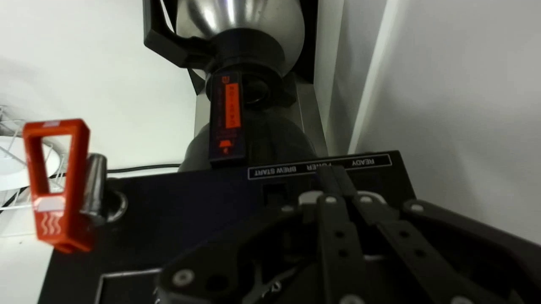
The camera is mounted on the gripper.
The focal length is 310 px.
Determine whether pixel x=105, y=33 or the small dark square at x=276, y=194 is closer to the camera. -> the small dark square at x=276, y=194
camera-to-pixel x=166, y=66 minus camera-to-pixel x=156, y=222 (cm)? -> ~36.7 centimeters
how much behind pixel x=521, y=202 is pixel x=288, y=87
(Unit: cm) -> ~26.6 centimeters
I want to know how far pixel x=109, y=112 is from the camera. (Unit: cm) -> ~63.8 centimeters
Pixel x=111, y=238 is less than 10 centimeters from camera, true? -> no
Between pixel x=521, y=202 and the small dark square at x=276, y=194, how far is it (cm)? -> ~15.4 centimeters
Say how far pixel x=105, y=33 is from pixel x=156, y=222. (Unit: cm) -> ~42.6 centimeters
